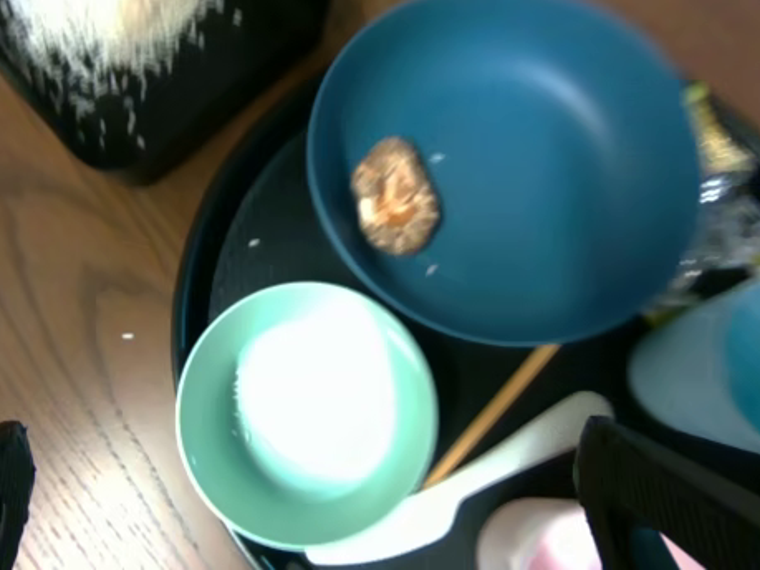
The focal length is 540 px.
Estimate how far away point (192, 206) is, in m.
0.329
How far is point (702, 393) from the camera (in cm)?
22.4
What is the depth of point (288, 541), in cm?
25.0
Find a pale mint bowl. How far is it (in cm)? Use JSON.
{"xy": [308, 408], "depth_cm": 29.1}
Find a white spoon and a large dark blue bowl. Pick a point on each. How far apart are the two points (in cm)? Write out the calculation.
White spoon: pixel (505, 461), depth ≈ 28.2 cm
Large dark blue bowl: pixel (505, 156), depth ≈ 32.4 cm
Offset across the image ≈ 17.0 cm
Depth offset = 32.4 - 28.2 = 4.2 cm
Total distance = √(offset across the image² + depth offset²) = √(17.0² + 4.2²) = 17.5 cm
